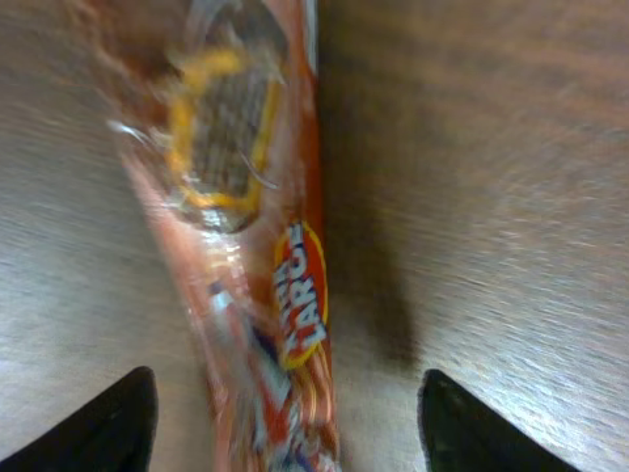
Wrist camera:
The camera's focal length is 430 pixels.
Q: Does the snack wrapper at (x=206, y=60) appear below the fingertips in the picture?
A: No.
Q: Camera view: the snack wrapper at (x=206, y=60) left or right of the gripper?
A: That's left.
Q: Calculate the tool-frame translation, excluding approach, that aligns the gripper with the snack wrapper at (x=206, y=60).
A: You'd move 1.5 cm to the left and 6.8 cm up.
